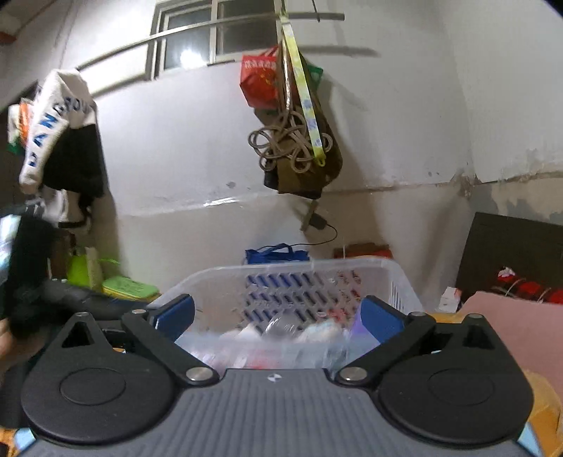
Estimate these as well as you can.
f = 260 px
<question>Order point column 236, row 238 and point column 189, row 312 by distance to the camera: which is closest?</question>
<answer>point column 189, row 312</answer>
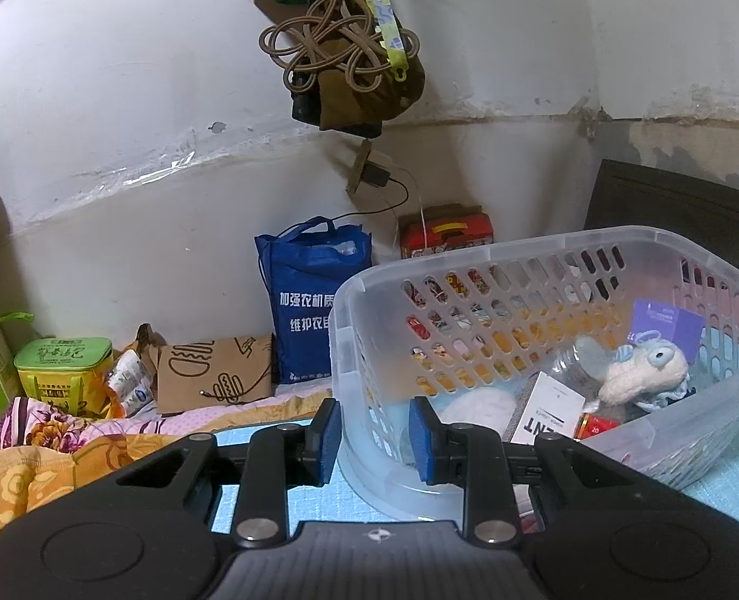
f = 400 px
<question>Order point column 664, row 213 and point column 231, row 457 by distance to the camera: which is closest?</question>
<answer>point column 231, row 457</answer>
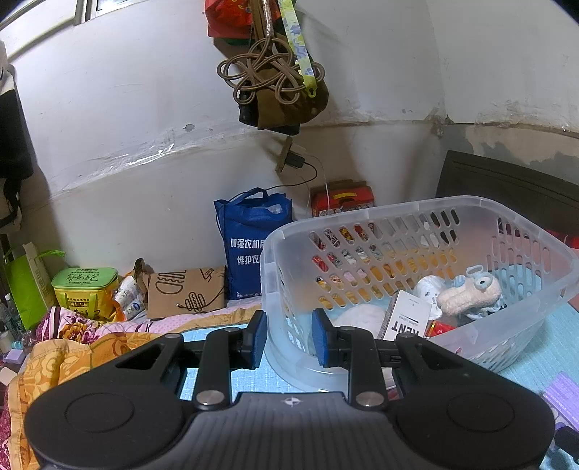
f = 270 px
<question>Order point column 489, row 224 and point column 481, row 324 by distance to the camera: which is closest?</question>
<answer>point column 481, row 324</answer>
